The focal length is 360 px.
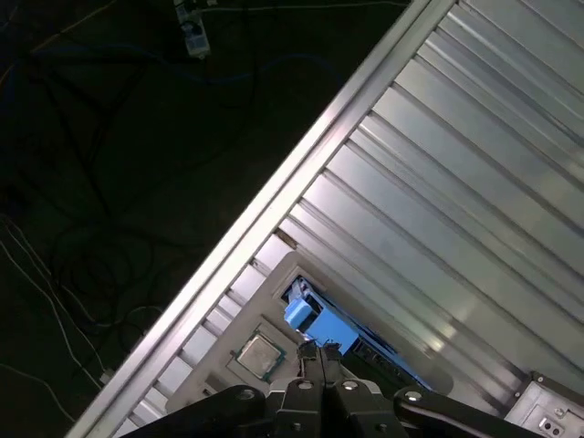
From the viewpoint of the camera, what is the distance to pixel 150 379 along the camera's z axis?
14.29 inches

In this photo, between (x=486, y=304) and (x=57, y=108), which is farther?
(x=57, y=108)

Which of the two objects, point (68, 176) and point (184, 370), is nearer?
point (184, 370)

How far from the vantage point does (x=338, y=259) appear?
0.374 m

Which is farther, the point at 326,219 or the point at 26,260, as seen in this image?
the point at 26,260

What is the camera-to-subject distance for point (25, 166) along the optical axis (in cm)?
118.8

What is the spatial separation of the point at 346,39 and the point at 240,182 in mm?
617

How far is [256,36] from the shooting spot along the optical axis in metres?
1.227

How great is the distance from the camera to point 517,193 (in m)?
0.381

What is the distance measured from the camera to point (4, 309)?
3.898 feet

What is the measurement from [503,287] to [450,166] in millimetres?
139

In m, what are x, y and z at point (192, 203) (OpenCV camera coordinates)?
(-0.331, -0.065, 1.197)

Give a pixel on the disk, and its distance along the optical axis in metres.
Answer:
(299, 311), 0.209 metres

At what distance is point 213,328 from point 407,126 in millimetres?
292

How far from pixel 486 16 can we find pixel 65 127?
1.192m

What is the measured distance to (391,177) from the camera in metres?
0.379

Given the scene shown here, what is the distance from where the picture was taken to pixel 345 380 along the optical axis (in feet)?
0.388

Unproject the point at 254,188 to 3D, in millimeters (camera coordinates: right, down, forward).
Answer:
(-126, -117, 1204)
